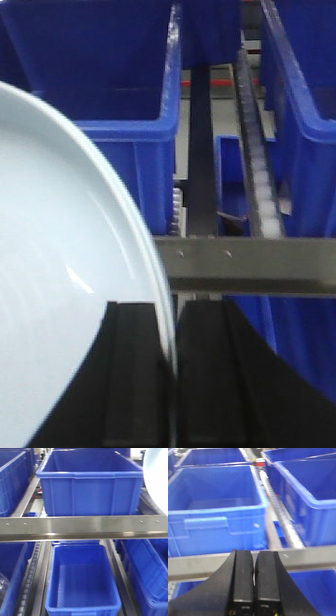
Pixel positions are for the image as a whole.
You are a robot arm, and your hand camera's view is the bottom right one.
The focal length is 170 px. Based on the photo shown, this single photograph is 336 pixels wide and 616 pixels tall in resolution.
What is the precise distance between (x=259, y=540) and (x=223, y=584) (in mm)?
425

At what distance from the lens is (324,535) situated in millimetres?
532

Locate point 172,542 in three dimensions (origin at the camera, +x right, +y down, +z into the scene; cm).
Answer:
(-21.8, 2.9, 47.3)

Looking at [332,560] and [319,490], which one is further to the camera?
[319,490]

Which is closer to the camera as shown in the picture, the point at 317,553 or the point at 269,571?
the point at 269,571

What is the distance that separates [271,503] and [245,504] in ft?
0.47

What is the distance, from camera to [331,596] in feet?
3.18

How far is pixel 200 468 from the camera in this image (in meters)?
0.74

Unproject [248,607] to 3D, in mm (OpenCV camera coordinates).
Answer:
(-2, 34, 80)

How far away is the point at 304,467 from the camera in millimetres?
848

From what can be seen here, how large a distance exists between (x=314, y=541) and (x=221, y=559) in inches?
11.36

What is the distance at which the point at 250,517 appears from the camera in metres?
0.45

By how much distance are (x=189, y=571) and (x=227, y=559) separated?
1.442 feet

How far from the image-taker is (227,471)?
766 millimetres

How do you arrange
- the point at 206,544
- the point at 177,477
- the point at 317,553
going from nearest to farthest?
the point at 206,544 < the point at 317,553 < the point at 177,477

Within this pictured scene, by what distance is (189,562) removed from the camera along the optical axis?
0.49 m

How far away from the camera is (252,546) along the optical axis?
51.1 cm

